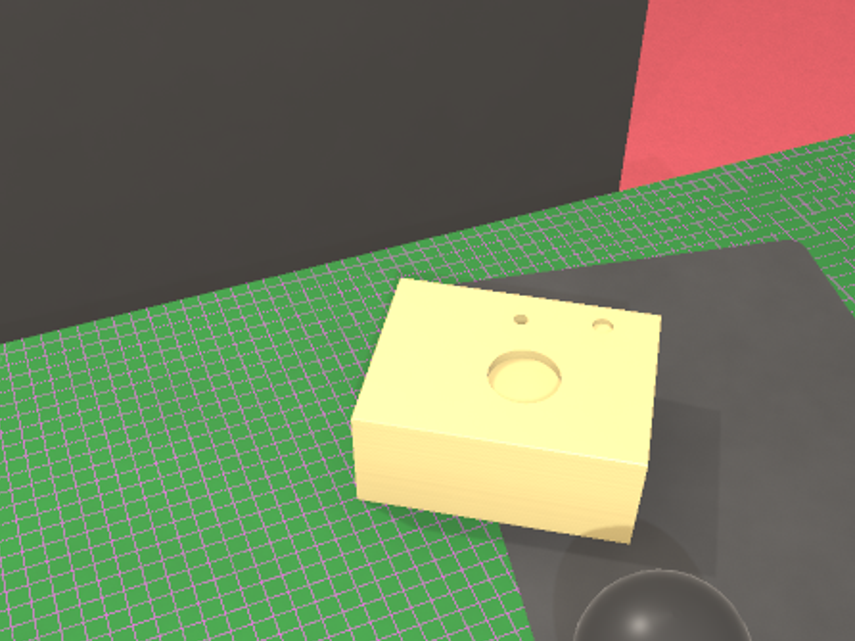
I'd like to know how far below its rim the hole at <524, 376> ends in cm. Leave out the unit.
0.5
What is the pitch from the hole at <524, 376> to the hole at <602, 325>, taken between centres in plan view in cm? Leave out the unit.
4.9
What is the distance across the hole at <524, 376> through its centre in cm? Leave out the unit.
3.2
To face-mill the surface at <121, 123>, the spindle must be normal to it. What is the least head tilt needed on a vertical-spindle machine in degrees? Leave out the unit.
90
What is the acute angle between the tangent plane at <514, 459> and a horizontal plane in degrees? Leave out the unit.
90
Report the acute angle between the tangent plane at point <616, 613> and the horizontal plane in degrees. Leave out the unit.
38
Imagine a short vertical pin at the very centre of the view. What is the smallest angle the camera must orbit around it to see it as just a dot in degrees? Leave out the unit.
47
